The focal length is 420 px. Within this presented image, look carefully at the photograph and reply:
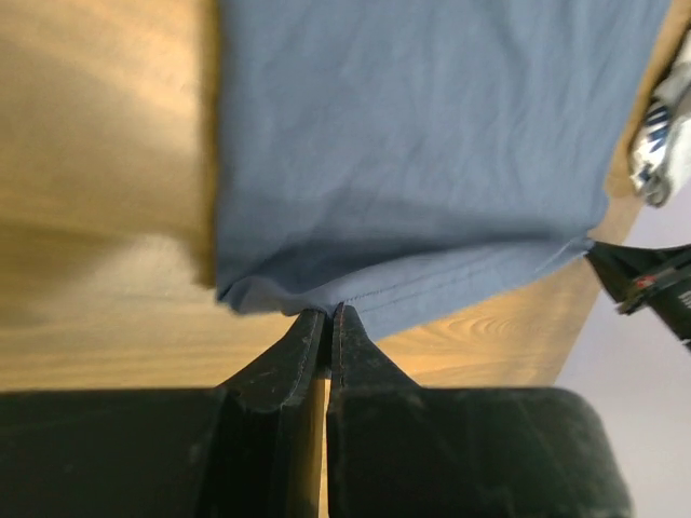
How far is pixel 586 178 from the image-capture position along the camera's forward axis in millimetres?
460

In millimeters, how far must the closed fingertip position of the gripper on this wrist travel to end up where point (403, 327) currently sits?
161

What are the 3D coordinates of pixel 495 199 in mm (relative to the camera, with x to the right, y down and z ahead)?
(114, -51, 328)

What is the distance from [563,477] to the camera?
0.030m

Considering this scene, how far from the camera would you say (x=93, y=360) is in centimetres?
15.8

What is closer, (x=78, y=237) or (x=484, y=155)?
(x=78, y=237)

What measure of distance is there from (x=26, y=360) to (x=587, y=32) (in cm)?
42.5

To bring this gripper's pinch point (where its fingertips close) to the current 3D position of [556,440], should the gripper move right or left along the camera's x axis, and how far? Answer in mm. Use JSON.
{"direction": "right", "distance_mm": 21}

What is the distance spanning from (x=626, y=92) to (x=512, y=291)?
25.0cm

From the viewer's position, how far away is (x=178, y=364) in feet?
0.609

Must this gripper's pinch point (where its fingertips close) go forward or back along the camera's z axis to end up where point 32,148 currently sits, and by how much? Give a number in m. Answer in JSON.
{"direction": "back", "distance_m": 0.028}

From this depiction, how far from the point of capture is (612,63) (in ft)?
1.299

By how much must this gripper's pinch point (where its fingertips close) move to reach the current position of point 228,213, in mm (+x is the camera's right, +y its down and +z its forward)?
(-43, -38, 24)

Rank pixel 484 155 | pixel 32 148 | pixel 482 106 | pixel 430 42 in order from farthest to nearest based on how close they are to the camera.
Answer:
pixel 484 155 > pixel 482 106 > pixel 430 42 > pixel 32 148

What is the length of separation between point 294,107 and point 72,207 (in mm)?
92

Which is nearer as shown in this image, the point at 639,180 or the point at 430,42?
the point at 430,42

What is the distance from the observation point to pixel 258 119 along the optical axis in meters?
0.167

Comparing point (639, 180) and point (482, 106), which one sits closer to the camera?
point (482, 106)

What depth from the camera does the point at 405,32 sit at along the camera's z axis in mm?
205

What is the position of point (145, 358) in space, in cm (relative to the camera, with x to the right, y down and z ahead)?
(-8.4, 3.9, 17.3)

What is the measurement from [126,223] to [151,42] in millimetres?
60

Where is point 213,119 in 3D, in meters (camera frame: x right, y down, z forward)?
(-0.050, -0.054, 0.155)

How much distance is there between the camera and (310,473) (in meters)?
0.073

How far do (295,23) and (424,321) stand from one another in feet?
0.730

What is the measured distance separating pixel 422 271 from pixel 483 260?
0.085m

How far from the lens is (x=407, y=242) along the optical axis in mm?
270

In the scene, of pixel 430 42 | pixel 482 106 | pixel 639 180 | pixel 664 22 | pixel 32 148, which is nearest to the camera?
pixel 32 148
